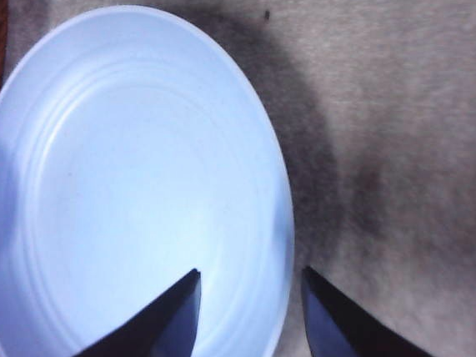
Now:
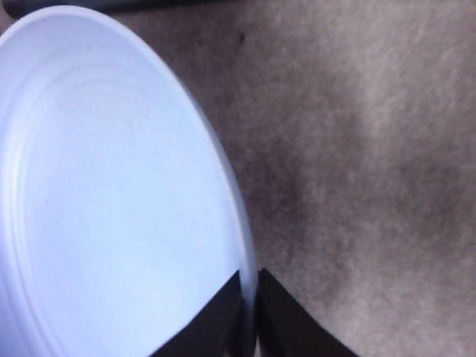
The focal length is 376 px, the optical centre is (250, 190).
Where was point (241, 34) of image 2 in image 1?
[266, 11]
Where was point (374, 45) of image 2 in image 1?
[420, 29]
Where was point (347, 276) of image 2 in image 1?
[371, 289]
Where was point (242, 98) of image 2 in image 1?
[263, 82]
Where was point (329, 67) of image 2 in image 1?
[366, 52]
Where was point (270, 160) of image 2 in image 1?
[291, 154]
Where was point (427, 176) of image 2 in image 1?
[473, 182]
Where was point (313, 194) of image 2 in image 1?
[338, 195]
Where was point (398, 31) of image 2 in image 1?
[450, 14]
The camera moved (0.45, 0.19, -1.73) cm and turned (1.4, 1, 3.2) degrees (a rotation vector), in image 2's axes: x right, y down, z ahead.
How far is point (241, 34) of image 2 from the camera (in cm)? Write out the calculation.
Match in image 1: (266, 11)
Lens distortion: small
Without the rotation = (266, 11) rotated by (-1.4, -1, -3.2) degrees = (250, 22)
Shift in y = 22 - 34 = -12 px
Pixels from centre = 22 - 190 = -168 px
Depth = (focal length × move down - pixels from centre × move ahead) / shift = (376 × 0.19 - (-168) × (-1.73)) / (-12) = (71.44 - 290.64) / (-12) = -219.2 / (-12) = 18.3 cm
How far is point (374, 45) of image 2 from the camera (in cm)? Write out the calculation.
Match in image 1: (420, 29)
Lens distortion: small
Without the rotation = (420, 29) rotated by (-1.4, -1, -3.2) degrees = (402, 32)
Shift in x = 402 - 374 = 28 px
Pixels from centre = 402 - 250 = 152 px
Depth = (focal length × move right - pixels from centre × move ahead) / shift = (376 × 0.45 - 152 × (-1.73)) / 28 = (169.2 - (-262.96)) / 28 = 432.16 / 28 = 15.4 cm
